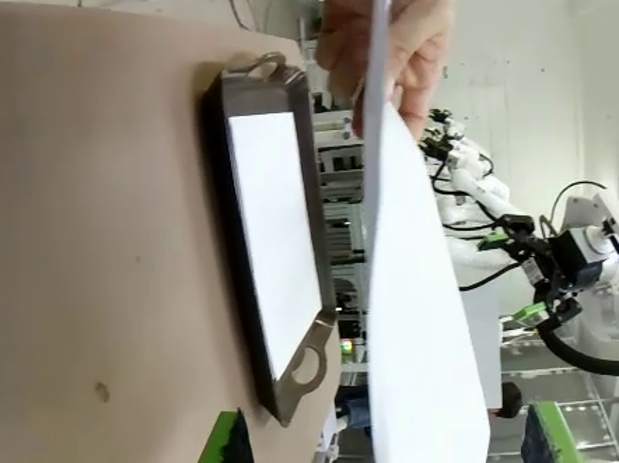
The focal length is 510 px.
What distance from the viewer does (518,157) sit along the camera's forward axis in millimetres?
4999

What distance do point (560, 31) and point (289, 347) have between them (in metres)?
5.06

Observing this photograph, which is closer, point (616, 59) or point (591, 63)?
point (616, 59)

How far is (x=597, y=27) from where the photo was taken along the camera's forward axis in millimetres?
3855

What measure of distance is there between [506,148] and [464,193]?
9.922ft

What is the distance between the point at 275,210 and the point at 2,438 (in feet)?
1.46

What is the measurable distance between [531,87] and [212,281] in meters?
5.10

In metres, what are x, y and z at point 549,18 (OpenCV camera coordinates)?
(2.371, -2.200, 4.422)

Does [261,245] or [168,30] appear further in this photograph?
[261,245]

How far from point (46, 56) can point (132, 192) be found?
0.12 meters

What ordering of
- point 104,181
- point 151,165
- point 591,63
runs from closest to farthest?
point 104,181 < point 151,165 < point 591,63

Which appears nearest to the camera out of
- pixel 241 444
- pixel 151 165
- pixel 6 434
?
pixel 241 444

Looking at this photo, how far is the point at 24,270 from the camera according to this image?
9.65 inches

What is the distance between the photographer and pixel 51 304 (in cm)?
26.3

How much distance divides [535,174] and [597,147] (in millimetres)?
779

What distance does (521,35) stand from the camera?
180.31 inches

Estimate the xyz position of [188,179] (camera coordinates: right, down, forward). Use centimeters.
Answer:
(-10.5, -4.5, 43.1)

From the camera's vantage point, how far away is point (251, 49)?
0.58 metres

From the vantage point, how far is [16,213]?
0.24m

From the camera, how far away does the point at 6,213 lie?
0.772 ft

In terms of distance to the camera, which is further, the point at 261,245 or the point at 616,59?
the point at 616,59

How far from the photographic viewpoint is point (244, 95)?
0.55m

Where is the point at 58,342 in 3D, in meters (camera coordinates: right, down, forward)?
(-0.147, 0.062, 0.265)
